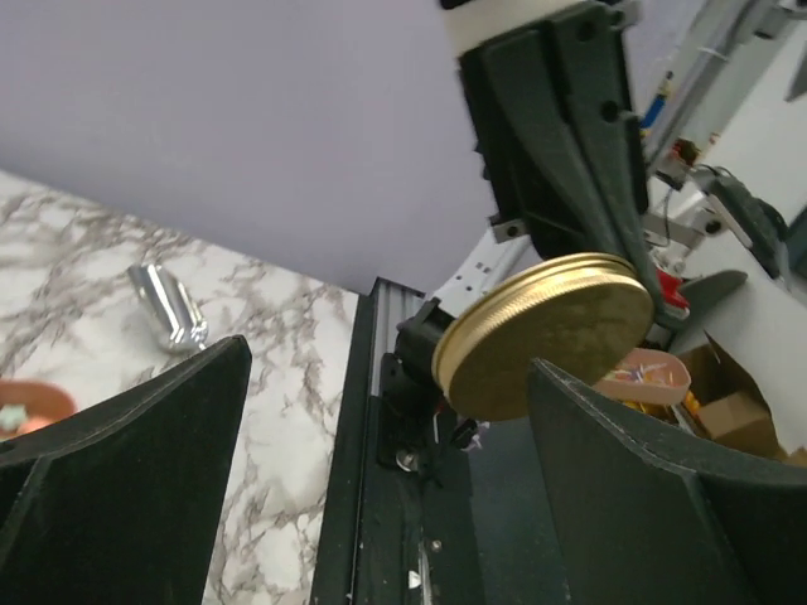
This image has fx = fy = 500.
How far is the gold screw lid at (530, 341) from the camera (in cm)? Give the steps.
Real size ≈ 7.5 cm
Edge pixels: (440, 386), (641, 286)
Size in the image = √((641 - 440)² + (386 - 286)²) = 225 px
Distance from the camera = focal length · real size / size in the image = 500 · 7.5 / 225 = 16.7 cm
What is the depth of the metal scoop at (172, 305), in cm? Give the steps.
Real size ≈ 4.8 cm
Edge pixels: (148, 316), (190, 298)
Size in the image = √((190 - 148)² + (316 - 298)²) = 46 px
Distance from the camera = focal length · real size / size in the image = 500 · 4.8 / 46 = 52.2 cm
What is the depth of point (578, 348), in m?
0.175
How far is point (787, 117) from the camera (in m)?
2.395
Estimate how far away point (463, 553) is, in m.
0.480
